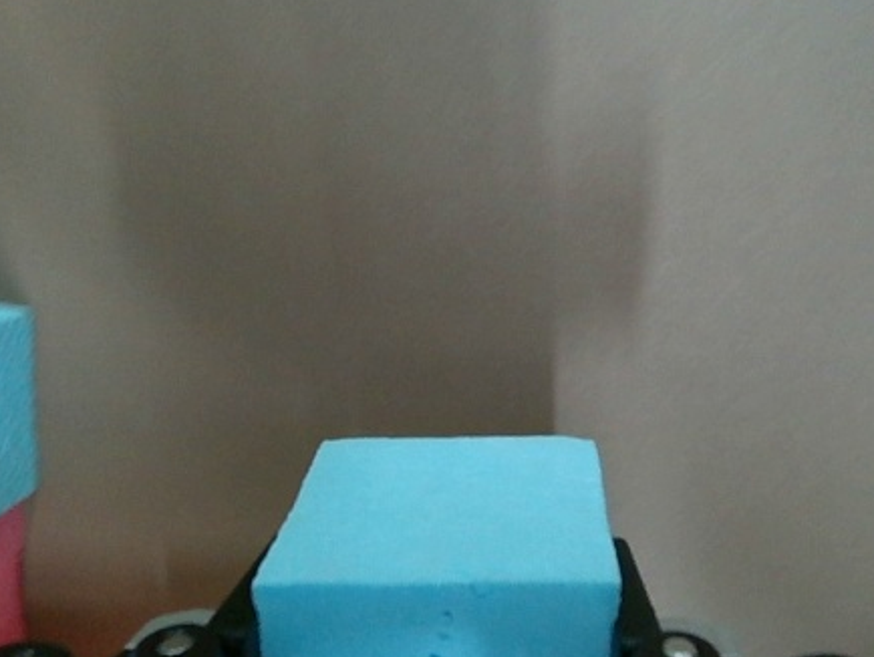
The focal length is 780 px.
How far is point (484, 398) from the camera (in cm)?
22.7
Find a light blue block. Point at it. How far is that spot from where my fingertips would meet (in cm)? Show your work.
Where the fingertips would meet: pixel (450, 600), depth ≈ 16.4 cm
Light blue block: pixel (438, 583), depth ≈ 12.1 cm
Ahead = object depth - fingertip depth = 12.1 - 16.4 = -4.3 cm
Right of the fingertips ≈ 0.1 cm
Down from the fingertips ≈ -1.9 cm
Straight-line distance = √(ahead² + right² + down²) = √((-4.3)² + 0.1² + (-1.9)²) = 4.7 cm
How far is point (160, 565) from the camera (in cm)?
24.6
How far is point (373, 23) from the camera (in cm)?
21.0
